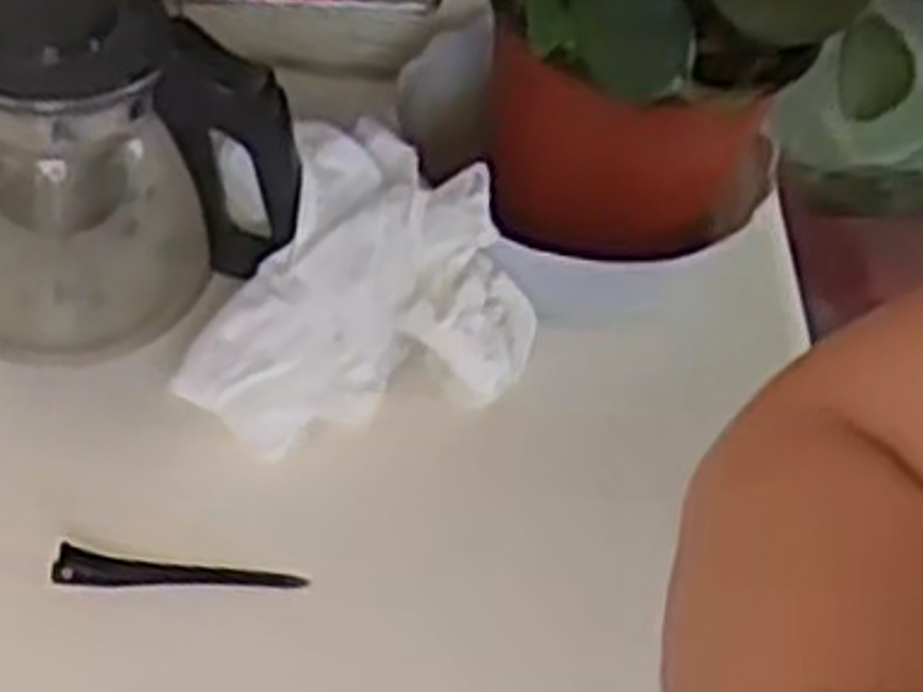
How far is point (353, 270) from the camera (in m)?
0.568
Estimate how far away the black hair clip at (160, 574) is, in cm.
55.7
